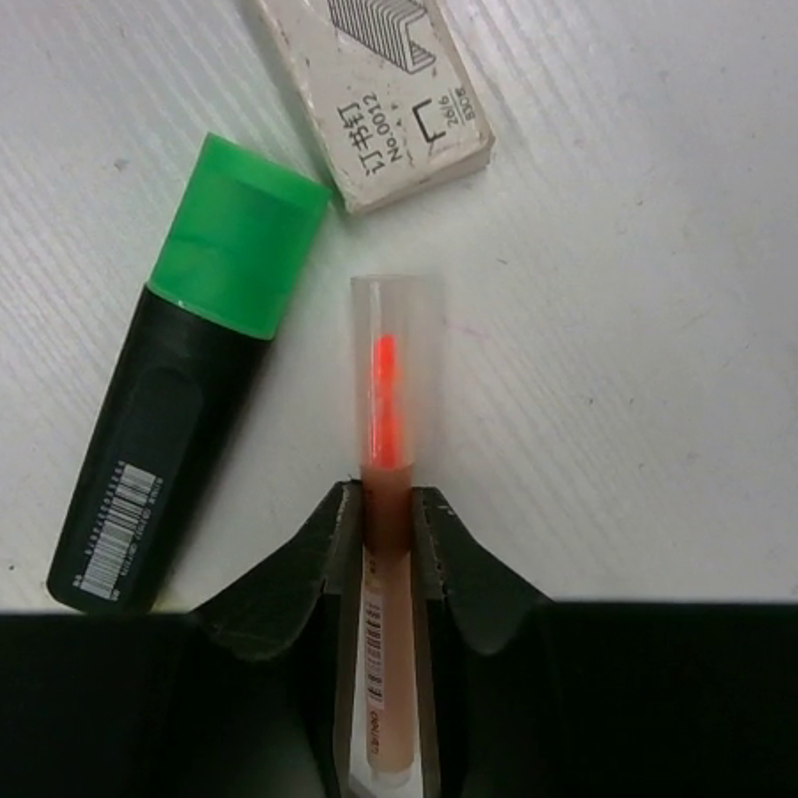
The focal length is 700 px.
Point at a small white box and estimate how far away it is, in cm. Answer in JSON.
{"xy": [365, 46], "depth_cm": 12.3}
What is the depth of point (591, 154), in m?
0.142
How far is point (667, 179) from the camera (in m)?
0.143
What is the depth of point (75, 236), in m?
0.144
